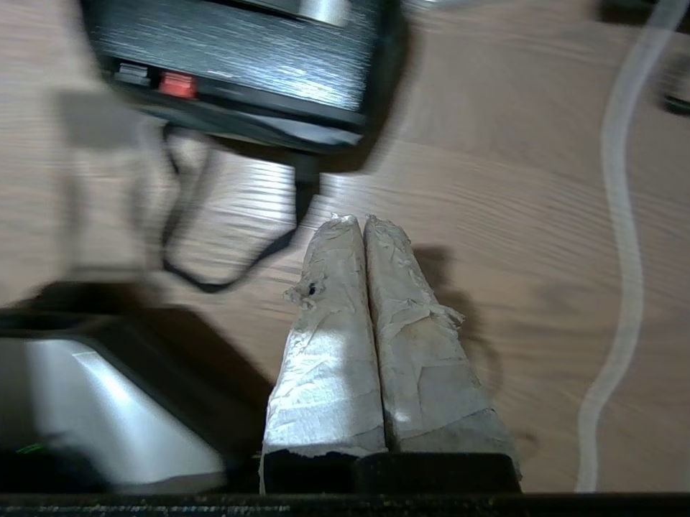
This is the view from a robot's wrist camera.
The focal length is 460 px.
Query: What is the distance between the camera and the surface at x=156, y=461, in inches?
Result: 14.3
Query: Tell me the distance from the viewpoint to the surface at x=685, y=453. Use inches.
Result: 24.8
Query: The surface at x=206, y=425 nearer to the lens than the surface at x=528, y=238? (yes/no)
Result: yes
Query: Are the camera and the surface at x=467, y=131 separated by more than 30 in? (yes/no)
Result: no
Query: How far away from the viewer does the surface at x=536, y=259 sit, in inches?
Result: 23.4
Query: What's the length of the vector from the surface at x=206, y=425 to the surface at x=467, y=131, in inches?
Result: 17.4
